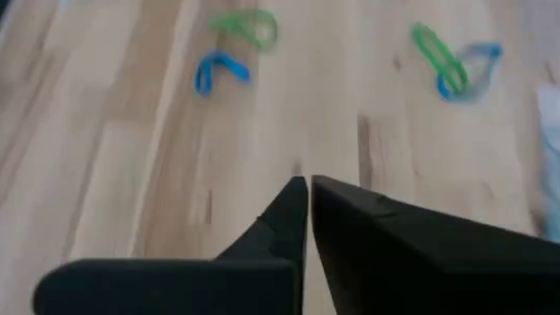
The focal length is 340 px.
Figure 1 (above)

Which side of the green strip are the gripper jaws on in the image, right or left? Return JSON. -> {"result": "left"}
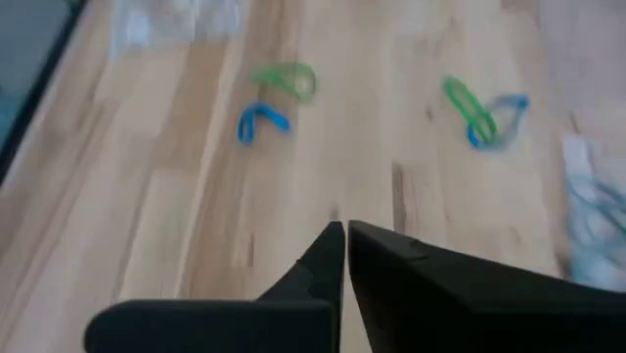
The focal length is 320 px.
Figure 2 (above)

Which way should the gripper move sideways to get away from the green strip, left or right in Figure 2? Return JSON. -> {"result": "left"}
